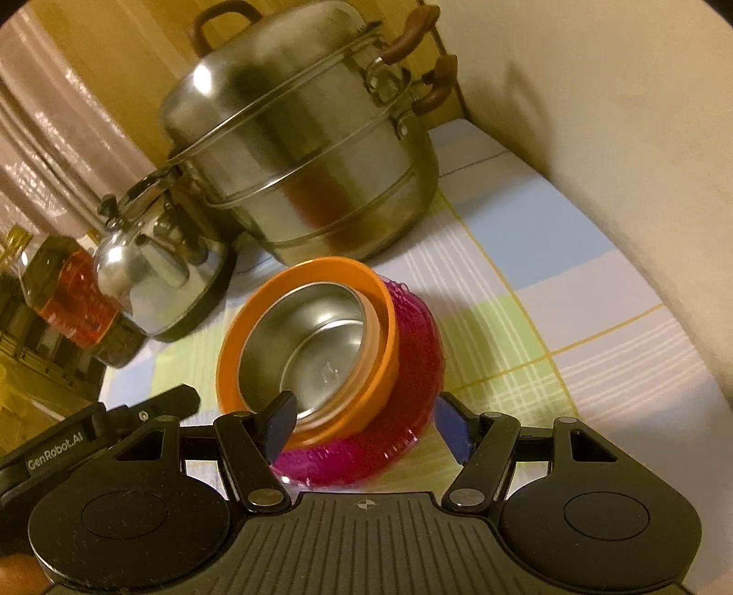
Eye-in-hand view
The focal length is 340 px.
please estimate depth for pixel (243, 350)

Approximately 258 millimetres

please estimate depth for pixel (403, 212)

Approximately 347 millimetres

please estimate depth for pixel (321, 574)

Approximately 39 millimetres

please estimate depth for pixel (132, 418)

Approximately 131 millimetres

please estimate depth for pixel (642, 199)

Approximately 194 millimetres

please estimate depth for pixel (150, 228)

Approximately 403 millimetres

